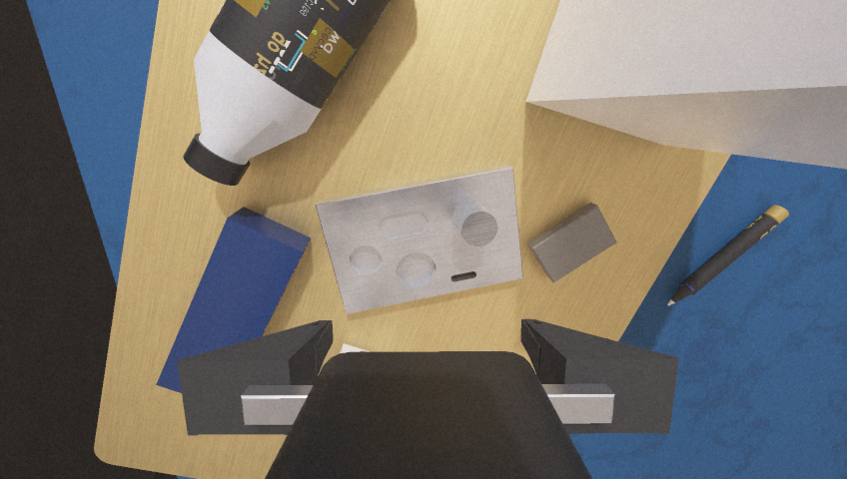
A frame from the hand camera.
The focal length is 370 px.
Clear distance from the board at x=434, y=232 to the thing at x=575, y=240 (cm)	0.9 cm
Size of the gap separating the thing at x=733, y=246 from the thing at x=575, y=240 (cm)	7.5 cm
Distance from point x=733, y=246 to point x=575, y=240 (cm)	12.8 cm
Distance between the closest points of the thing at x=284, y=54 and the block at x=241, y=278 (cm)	2.3 cm
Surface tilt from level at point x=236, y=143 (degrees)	38 degrees
